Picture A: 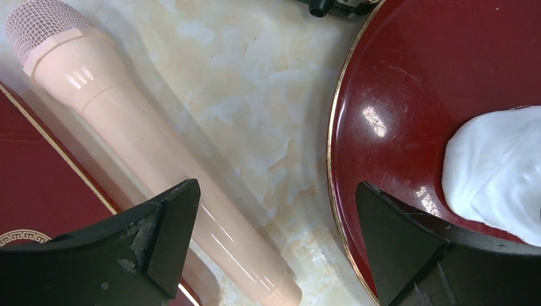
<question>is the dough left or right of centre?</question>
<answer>right</answer>
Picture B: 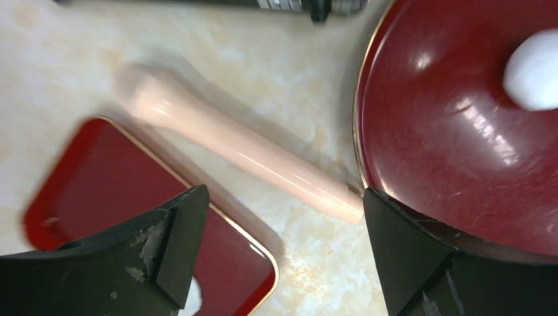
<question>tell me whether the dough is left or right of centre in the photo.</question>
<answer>right</answer>
